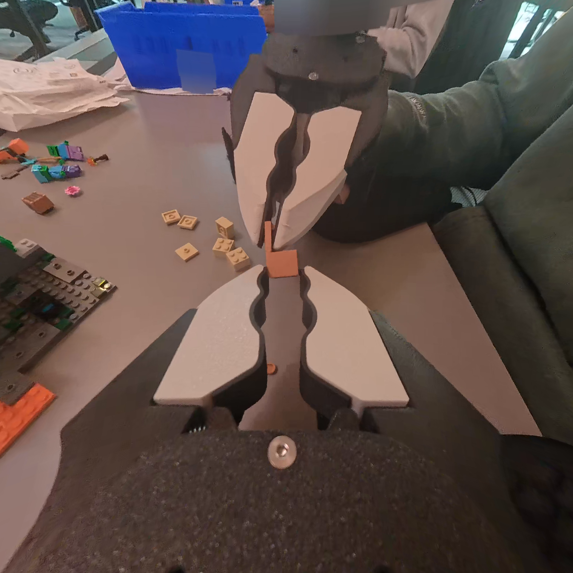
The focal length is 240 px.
* **depth reading for the surface at (291, 121):** 135 mm
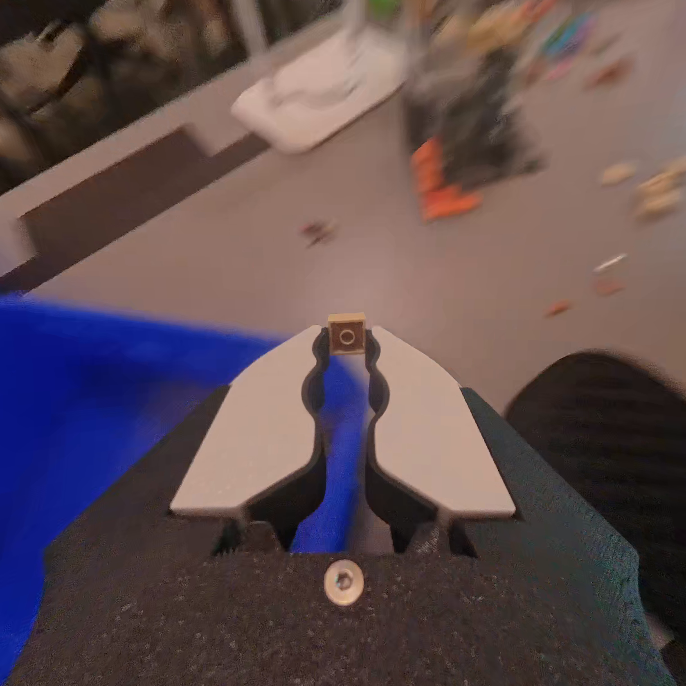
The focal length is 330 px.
* **depth reading for the surface at (61, 368):** 307 mm
